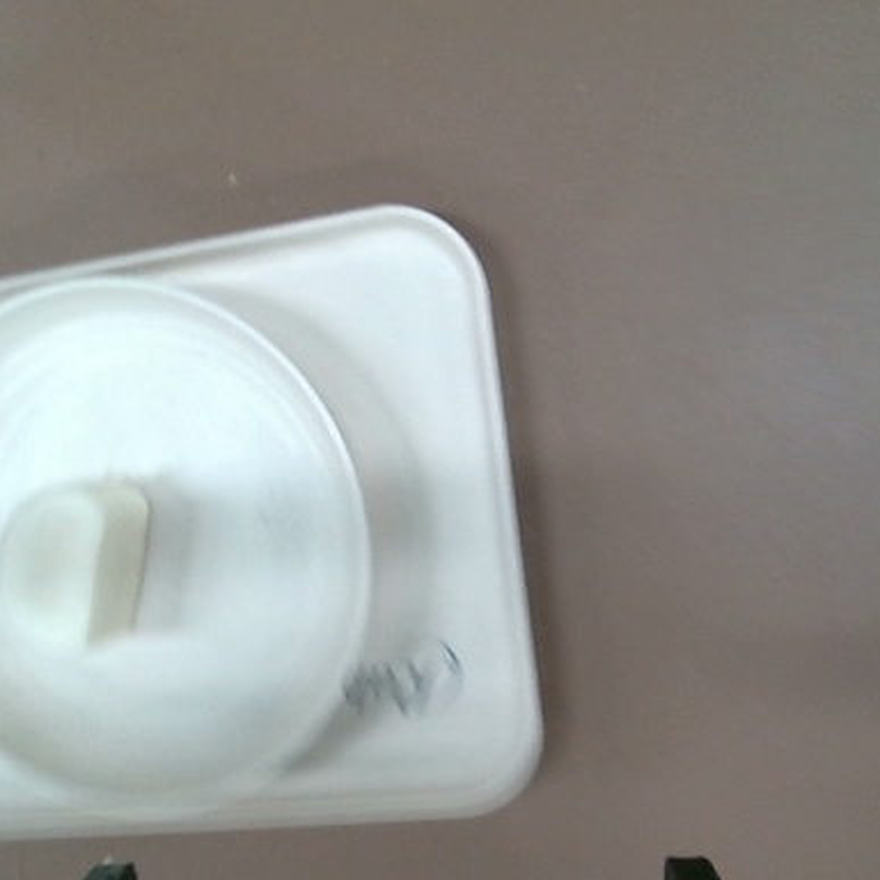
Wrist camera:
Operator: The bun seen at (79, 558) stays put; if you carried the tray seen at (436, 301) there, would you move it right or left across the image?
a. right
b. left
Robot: b. left
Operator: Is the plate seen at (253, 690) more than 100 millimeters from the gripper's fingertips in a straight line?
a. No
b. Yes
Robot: b. Yes
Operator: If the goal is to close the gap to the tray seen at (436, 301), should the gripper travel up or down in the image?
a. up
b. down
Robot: a. up
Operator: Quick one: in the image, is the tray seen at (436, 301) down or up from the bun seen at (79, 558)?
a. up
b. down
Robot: a. up
